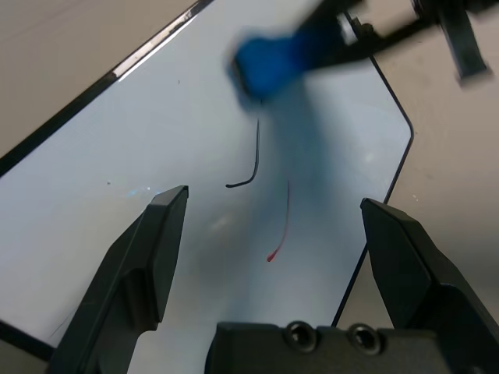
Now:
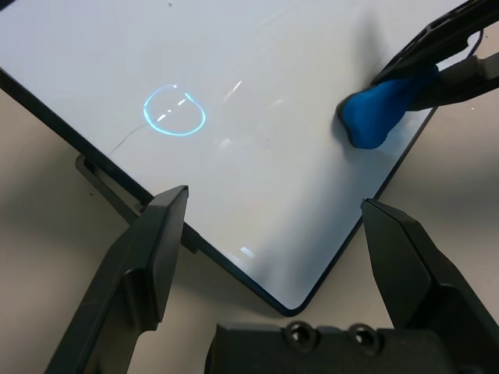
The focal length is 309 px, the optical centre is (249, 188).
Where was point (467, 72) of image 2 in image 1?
moved
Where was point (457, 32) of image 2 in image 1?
moved
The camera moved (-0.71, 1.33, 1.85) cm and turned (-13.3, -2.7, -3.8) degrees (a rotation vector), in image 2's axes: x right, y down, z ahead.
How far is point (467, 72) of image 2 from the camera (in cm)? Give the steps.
Same point in image 1: it moved, so can't triangulate
Depth ≈ 18.1 cm
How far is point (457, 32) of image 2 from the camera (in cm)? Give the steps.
Same point in image 1: it moved, so can't triangulate
Depth ≈ 16.3 cm
